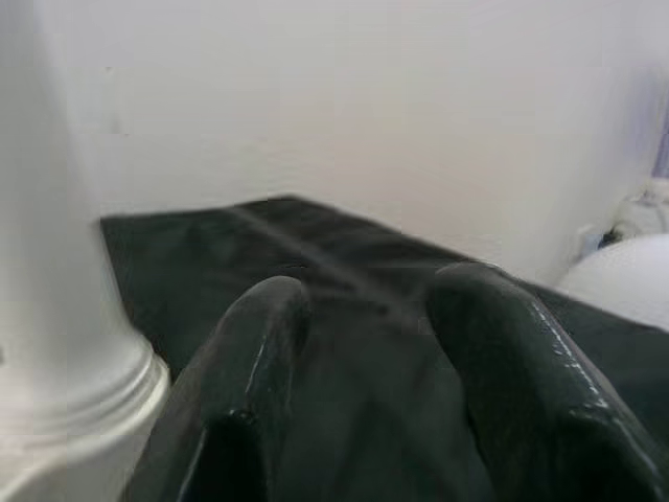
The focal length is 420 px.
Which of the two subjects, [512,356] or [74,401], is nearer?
[512,356]

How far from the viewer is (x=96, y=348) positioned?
13.7 cm

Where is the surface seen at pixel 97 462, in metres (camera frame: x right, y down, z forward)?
(-0.074, 0.068, 0.132)

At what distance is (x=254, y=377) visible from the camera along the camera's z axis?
0.060 meters

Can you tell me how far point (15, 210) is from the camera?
11.7cm

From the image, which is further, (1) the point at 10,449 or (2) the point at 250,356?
(1) the point at 10,449

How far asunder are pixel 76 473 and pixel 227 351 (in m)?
0.103

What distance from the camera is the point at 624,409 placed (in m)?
0.056

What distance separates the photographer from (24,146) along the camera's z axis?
116mm

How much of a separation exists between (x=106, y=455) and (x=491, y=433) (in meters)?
0.122

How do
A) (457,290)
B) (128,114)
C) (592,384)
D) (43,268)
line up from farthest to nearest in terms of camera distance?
(128,114), (43,268), (457,290), (592,384)

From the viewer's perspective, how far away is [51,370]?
0.426ft

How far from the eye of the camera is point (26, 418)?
0.128 m

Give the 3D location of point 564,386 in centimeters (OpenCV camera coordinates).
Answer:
(3.1, 1.9, 5.8)

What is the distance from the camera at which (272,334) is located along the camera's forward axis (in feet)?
0.227

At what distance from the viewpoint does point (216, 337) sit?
0.234 feet

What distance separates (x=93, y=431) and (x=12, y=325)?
41 millimetres

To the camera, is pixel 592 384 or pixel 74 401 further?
pixel 74 401

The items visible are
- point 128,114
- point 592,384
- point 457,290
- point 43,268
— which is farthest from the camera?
point 128,114

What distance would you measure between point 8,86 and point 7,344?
0.074 meters

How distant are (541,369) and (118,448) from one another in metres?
0.133

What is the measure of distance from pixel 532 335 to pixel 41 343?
13.6 cm

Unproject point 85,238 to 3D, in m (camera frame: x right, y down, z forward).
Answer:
(-0.079, -0.002, 0.133)
